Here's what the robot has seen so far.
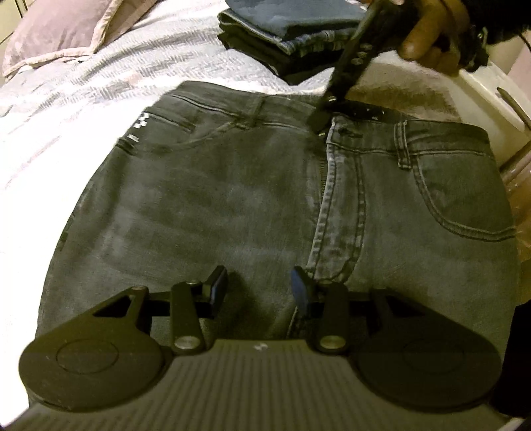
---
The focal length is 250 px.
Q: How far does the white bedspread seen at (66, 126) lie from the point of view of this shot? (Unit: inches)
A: 9.5
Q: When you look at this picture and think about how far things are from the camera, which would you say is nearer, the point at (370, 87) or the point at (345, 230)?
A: point at (345, 230)
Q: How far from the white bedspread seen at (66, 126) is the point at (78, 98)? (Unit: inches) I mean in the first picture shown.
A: 2.5
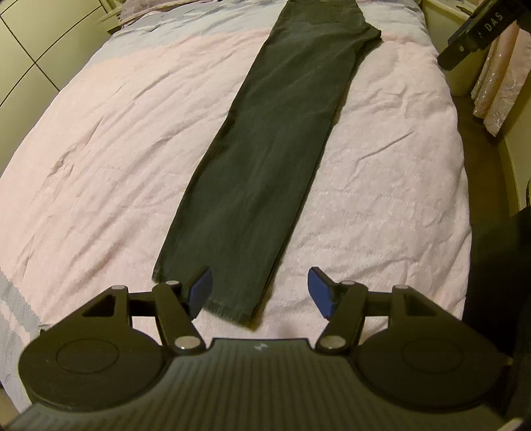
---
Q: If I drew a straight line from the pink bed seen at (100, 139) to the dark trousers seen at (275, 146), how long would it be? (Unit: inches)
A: 16.7
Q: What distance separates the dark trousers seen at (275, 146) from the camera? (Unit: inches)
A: 13.2
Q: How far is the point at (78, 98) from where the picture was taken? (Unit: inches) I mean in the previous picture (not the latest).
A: 10.4
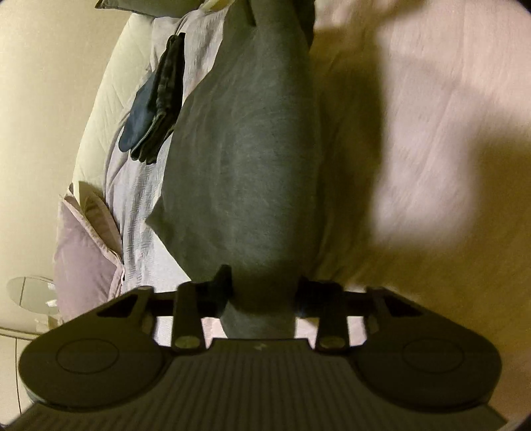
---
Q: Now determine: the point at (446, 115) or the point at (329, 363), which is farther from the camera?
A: point at (446, 115)
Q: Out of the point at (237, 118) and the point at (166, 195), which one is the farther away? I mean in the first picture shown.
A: point at (237, 118)
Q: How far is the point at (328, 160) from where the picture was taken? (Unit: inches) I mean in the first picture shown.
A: 7.4
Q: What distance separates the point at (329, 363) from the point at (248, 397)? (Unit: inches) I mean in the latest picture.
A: 0.9
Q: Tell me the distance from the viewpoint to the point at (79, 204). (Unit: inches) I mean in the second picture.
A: 15.4
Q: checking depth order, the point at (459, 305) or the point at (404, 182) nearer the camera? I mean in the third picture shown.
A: point at (459, 305)
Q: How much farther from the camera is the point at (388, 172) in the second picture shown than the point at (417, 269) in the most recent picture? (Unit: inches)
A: 6.9
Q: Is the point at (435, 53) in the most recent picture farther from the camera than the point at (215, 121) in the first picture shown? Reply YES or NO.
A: NO
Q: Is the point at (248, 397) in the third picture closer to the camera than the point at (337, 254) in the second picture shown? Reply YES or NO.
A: YES
